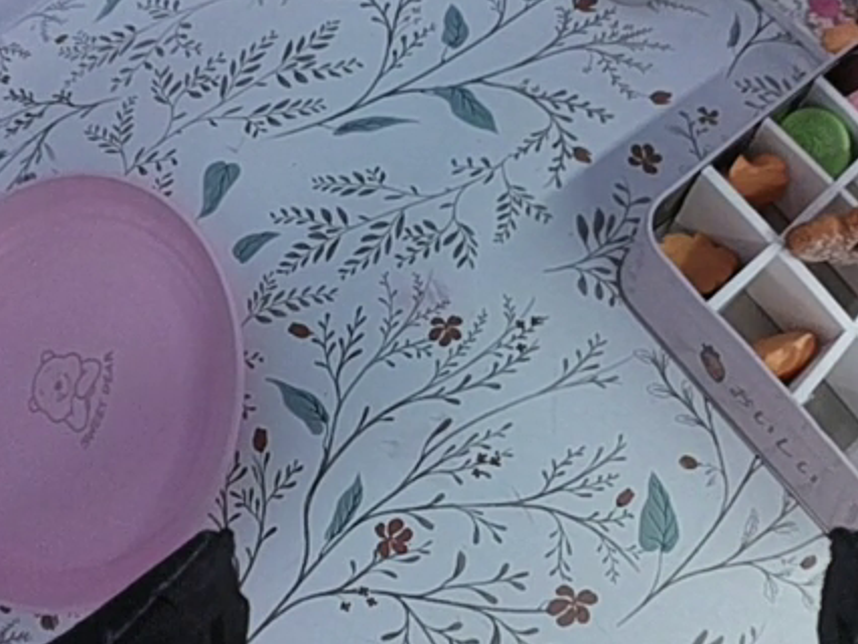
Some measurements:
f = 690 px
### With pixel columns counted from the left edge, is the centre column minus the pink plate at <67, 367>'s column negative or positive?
positive

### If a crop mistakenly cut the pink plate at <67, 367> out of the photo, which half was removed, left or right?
left

